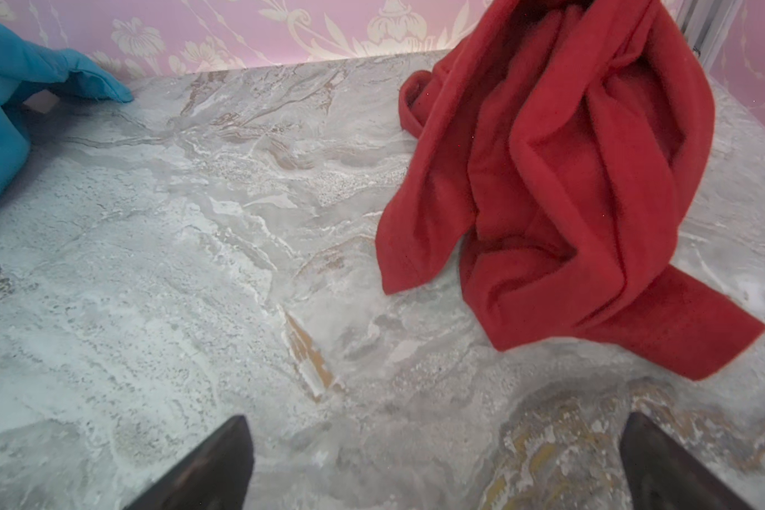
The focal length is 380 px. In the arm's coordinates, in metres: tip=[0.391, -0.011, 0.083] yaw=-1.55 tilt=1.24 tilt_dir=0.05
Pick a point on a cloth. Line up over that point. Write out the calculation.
Cloth: at (561, 117)
Spot straight below the gripper: (441, 497)
Offset right in the image ≈ 0.058 m
Offset up in the image ≈ 0.113 m
Image right, in the arm's axes = (cos(yaw), sin(yaw)) = (cos(-1.55), sin(-1.55)) = (0.021, -1.000)
Image up, in the arm's axes = (-sin(yaw), cos(yaw)) = (1.000, 0.021)
Move = offset right × image right + offset up × image up = 0.058 × (0.021, -1.000) + 0.113 × (1.000, 0.021) = (0.114, -0.056) m
New position = tip + move = (0.391, -0.011) + (0.114, -0.056) = (0.505, -0.067) m
Length of the move = √(0.114² + (-0.056)²) = 0.127 m
Lined up already (within 0.02 m)? 0.127 ≥ 0.02, so no
